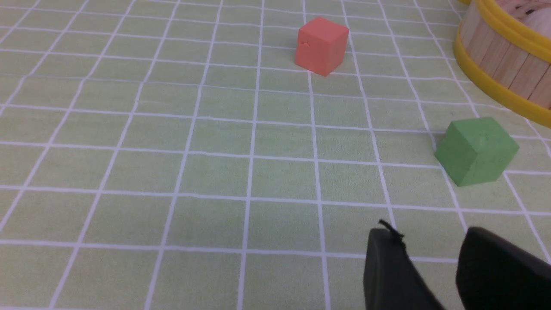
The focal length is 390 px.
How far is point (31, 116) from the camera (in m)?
0.296
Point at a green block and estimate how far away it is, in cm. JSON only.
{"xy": [477, 150], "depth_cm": 26.1}
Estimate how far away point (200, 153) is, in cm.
28.4
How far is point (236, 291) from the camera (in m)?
0.213
